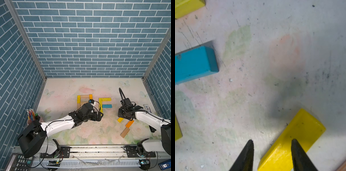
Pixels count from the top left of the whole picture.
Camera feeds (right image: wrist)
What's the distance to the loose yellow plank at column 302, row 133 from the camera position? 10.8 centimetres.
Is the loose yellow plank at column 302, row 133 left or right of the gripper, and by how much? Right: 3.6 centimetres.
